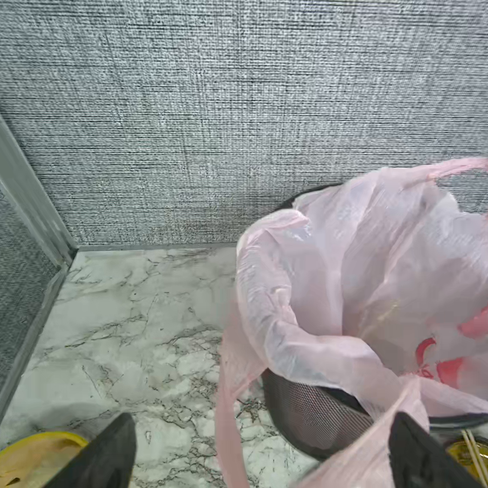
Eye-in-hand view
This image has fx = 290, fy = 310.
you're the gripper. is the pink bag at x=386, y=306 less than 20 cm from your fingertips?
A: Yes
B: No
=> B
